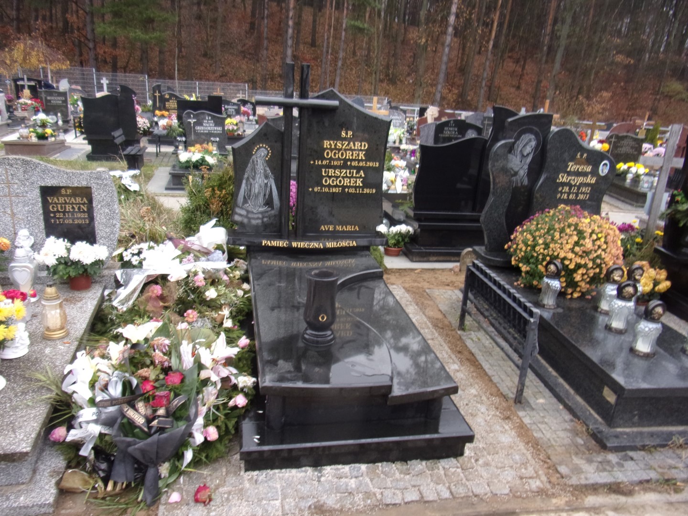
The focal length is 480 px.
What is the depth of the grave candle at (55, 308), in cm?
228.2
